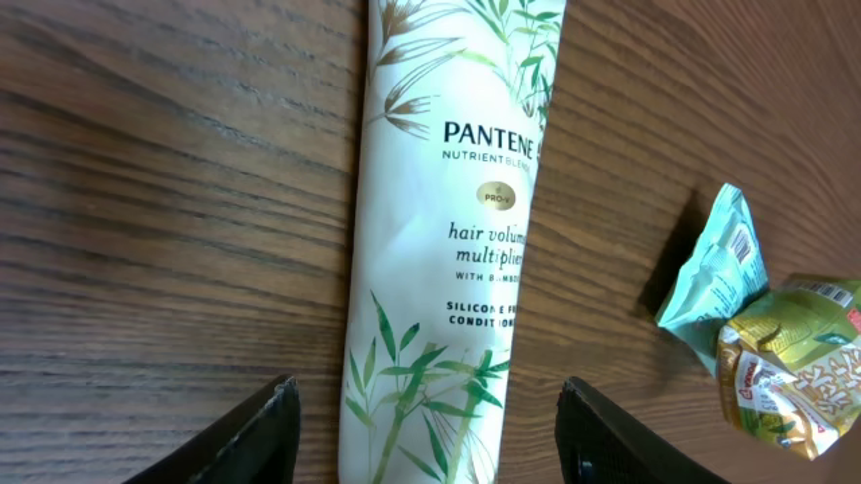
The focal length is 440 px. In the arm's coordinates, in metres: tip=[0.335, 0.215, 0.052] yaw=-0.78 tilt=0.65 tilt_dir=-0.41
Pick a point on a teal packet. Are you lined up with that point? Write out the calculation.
Teal packet: pixel (721, 281)
Going straight down, the gripper lands at: (323, 316)
Error right in the image ≈ 0.215 m
Error up in the image ≈ -0.017 m, after correcting for the viewing angle (in raw pixels, the point is above the landing spot)
Image right, in the arm's axes = (cos(yaw), sin(yaw)) = (cos(-0.78), sin(-0.78)) = (0.711, -0.703)
Image up, in the arm's axes = (-sin(yaw), cos(yaw)) = (0.703, 0.711)
Move = error right · image right + error up · image up = 0.215 · (0.711, -0.703) + (-0.017) · (0.703, 0.711) = (0.141, -0.163) m
Goal = tip + move = (0.335, 0.215) + (0.141, -0.163) = (0.476, 0.052) m
Distance to move = √(0.141² + (-0.163)²) = 0.216 m
Lined up (within 0.02 m)? 0.216 ≥ 0.02, so no
